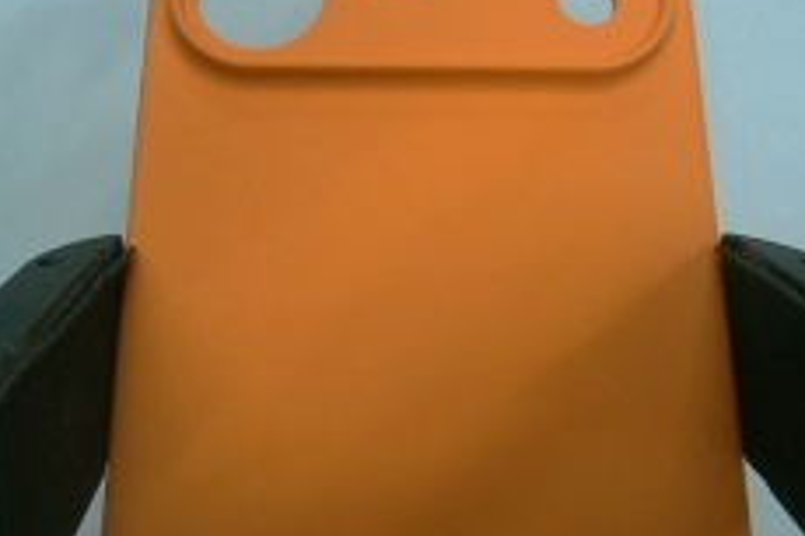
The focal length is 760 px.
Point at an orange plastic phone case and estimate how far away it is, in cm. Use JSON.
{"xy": [425, 464], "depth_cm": 7.9}
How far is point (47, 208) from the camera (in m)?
0.159
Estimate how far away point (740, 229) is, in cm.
15.7
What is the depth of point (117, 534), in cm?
7.9
